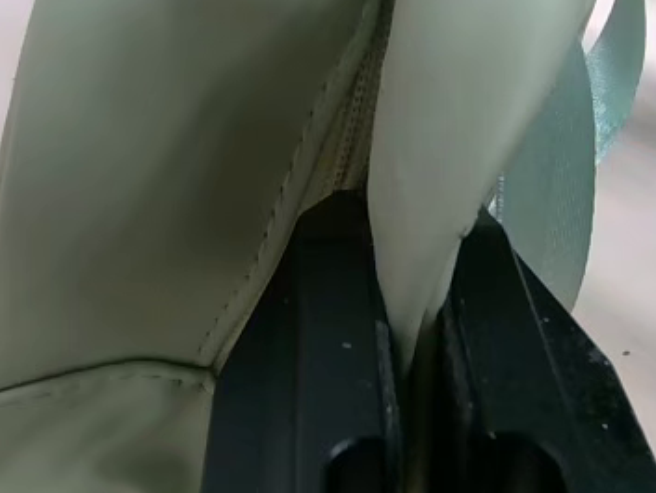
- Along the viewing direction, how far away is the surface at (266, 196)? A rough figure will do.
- Estimated at 4 in.
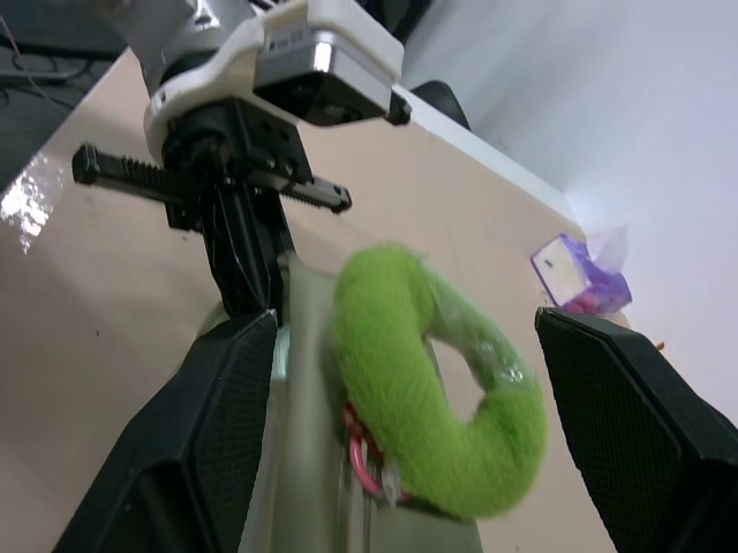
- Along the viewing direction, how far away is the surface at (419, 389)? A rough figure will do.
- Estimated at 5 in.
